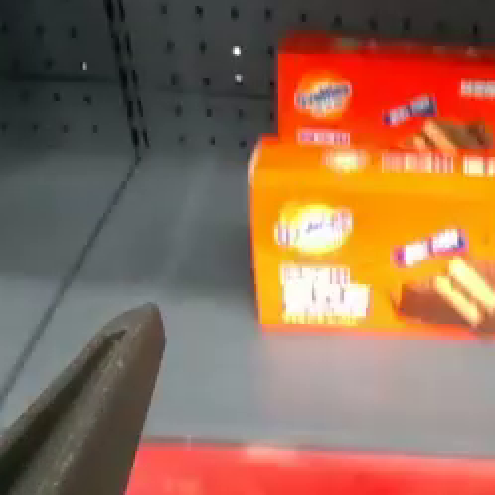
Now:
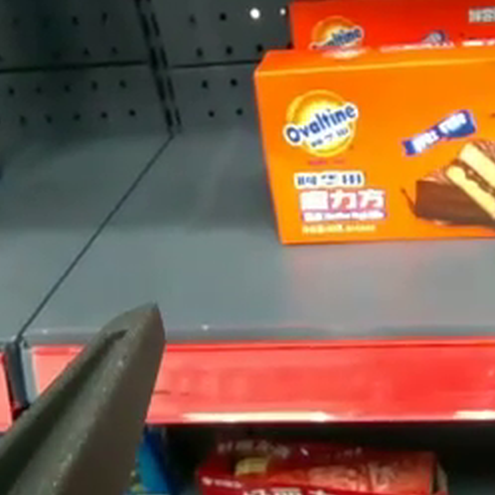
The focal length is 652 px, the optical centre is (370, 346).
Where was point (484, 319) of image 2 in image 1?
[460, 443]
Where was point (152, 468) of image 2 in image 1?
hidden
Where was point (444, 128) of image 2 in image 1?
[436, 246]
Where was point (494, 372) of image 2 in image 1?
[464, 493]
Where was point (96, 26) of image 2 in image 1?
[62, 38]
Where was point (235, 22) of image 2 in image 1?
[215, 55]
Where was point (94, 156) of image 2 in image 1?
[54, 176]
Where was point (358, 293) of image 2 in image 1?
[339, 398]
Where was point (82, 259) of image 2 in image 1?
[49, 323]
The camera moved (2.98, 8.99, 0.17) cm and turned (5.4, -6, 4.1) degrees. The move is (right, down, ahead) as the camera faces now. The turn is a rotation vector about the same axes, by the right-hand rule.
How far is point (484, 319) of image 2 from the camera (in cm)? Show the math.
In image 1: (460, 443)
Lens distortion: small
Corrected for the turn = (460, 443) rotated by (-5.4, 6, -4.1) degrees = (543, 500)
Parallax in y = 500 - 319 = 181 px
Pixels from centre = 500 - 346 = 154 px
Depth = (focal length × move down - pixels from centre × move ahead) / parallax = (652 × 8.99 - 154 × 0.17) / 181 = (5861.48 - 26.18) / 181 = 5835.3 / 181 = 32.2 cm
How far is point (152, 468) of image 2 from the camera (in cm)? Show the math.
In image 1: hidden, so can't triangulate
Estimated depth ≈ 72.4 cm
